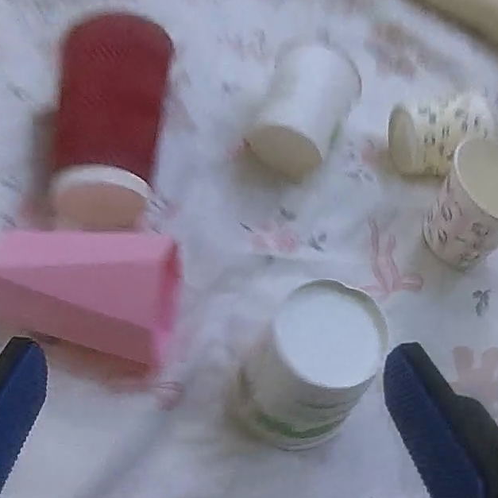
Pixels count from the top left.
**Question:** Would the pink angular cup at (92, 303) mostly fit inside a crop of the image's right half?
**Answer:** no

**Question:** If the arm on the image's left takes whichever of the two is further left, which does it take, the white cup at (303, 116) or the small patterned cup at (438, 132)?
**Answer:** the white cup

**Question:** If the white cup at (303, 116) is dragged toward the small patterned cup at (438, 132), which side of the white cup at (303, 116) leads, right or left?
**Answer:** right

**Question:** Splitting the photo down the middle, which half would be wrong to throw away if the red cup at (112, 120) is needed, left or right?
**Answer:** left

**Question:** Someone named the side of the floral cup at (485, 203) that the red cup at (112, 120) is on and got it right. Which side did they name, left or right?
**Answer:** left

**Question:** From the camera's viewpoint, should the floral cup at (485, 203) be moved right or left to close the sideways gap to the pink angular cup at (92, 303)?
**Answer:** left

